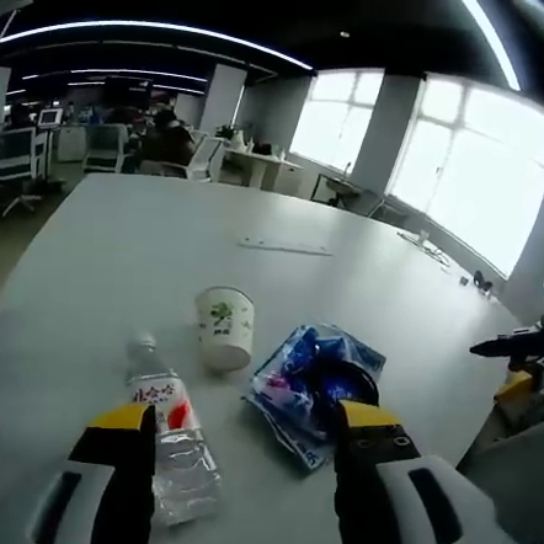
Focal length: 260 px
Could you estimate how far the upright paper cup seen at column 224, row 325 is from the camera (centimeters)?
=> 26.0
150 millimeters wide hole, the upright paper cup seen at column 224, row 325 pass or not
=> Yes
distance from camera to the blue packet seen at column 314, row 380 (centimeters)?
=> 26.4
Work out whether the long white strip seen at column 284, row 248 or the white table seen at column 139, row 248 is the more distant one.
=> long white strip
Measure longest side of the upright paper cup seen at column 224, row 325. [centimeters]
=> 9.5
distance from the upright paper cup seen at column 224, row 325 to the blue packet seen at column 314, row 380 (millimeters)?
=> 115
